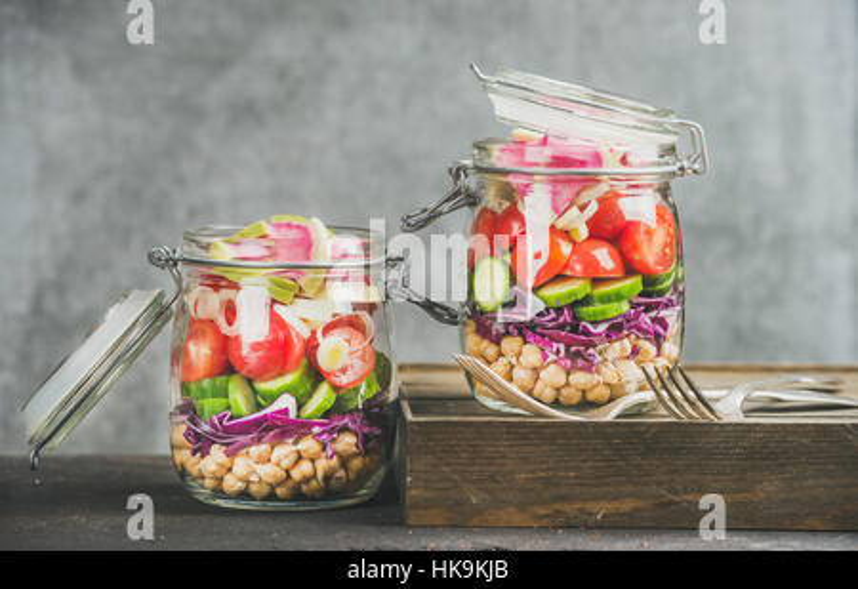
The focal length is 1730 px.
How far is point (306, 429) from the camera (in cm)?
77.4
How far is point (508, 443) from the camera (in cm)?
77.4
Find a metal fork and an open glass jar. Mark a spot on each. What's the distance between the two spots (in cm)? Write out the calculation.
Metal fork: pixel (735, 399), depth: about 82.6 cm
Open glass jar: pixel (254, 365), depth: about 76.9 cm
Offset across the image: about 22.4 cm
Depth offset = 82.6 - 76.9 = 5.7 cm
Total distance = sqrt(offset across the image^2 + depth offset^2) = sqrt(22.4^2 + 5.7^2) = 23.1 cm
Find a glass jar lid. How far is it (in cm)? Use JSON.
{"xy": [590, 126], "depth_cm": 80.7}
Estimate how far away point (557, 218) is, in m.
0.801
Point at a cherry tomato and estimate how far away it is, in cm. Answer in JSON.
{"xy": [267, 351], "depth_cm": 76.8}
